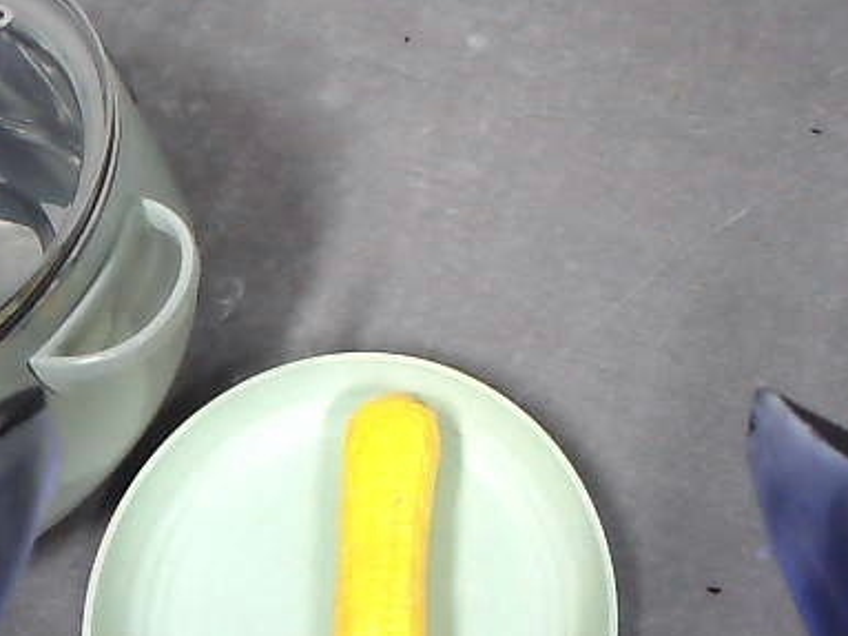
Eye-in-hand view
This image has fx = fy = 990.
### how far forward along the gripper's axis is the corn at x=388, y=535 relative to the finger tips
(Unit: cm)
18.9 cm forward.

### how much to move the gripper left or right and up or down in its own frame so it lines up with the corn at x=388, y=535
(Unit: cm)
You'd move 0.6 cm left and 17.2 cm down.

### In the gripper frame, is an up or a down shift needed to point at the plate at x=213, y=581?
It's down in the gripper's frame.

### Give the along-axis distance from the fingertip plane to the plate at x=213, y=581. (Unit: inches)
Roughly 8.1 in.

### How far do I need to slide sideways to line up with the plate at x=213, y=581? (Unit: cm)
From here, 7.6 cm left.

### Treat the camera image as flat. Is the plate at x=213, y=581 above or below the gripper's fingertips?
The plate at x=213, y=581 appears below the gripper's fingertips in the camera image.

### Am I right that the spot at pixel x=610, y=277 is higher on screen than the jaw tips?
Yes.

